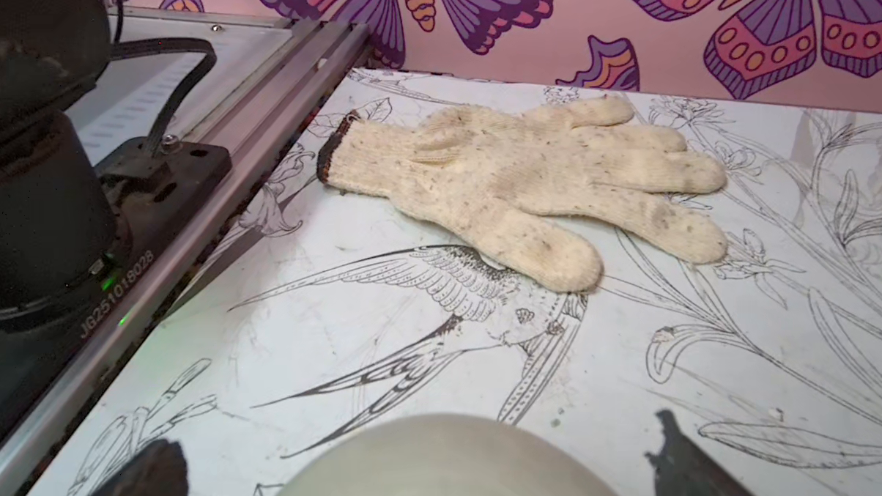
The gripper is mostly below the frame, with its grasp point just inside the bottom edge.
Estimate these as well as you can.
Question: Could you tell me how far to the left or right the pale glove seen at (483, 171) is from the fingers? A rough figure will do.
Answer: 3 centimeters right

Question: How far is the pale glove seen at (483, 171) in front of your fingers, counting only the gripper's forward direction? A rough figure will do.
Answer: Around 18 centimeters

